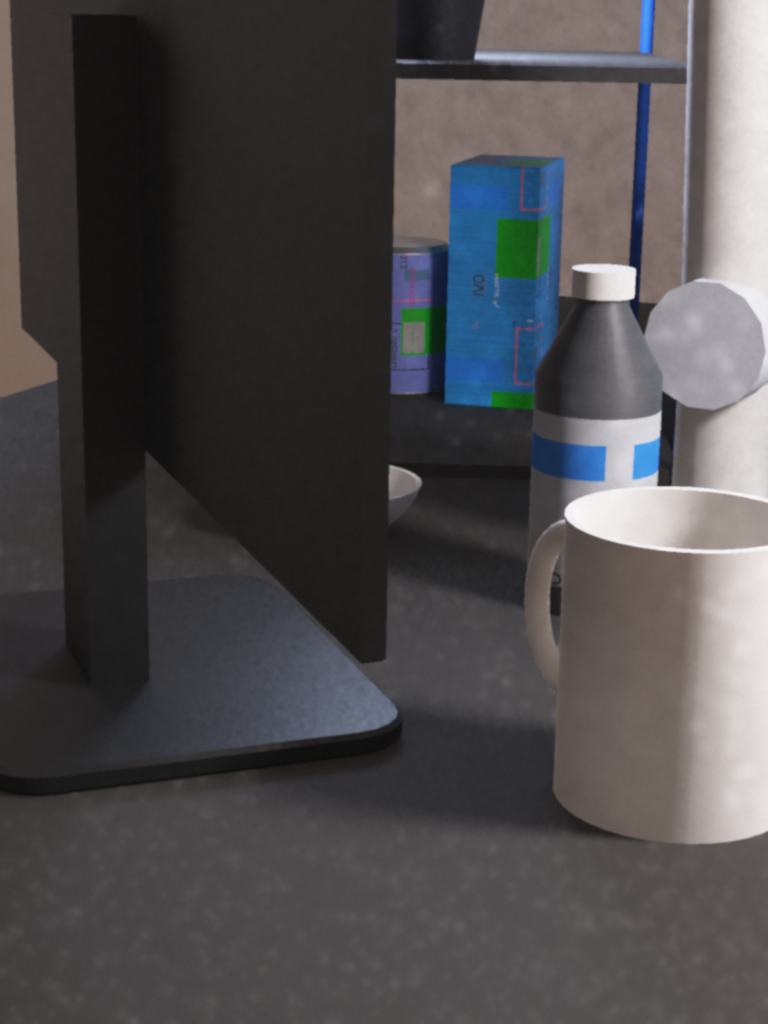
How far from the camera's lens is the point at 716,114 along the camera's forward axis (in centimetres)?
89.7

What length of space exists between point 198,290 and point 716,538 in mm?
220

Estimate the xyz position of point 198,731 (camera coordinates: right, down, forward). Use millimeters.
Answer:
(-73, 86, 718)

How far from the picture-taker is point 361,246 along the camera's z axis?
485 millimetres

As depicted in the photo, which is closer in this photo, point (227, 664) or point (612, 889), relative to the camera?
point (612, 889)

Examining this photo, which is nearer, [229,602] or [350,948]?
[350,948]

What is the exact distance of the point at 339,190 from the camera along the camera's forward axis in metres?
0.498

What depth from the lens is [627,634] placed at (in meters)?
0.639

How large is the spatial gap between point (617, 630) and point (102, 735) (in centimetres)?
20.9

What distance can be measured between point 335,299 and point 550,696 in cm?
32.4

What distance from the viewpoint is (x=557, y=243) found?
1357mm

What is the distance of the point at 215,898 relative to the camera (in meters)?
0.606

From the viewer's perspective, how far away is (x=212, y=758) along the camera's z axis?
2.294 feet

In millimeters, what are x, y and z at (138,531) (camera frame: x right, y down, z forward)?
(-101, 8, 753)

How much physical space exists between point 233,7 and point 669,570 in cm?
23.5

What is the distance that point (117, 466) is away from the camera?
0.743m

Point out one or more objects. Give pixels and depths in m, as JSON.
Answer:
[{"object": "mug", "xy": [658, 661], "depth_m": 0.636}]

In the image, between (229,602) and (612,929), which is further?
(229,602)
